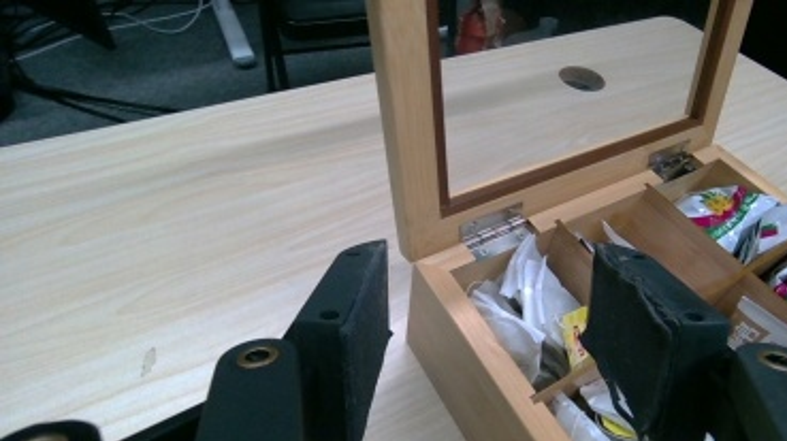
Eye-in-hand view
Operator: If only the right half of the picture were kept, would the lid at pixel column 525, row 122 be cropped out?
Robot: no
Operator: Panning which way, left or right, would carry the lid at pixel column 525, row 122 out of view before it ever reaches the centre?
Robot: left
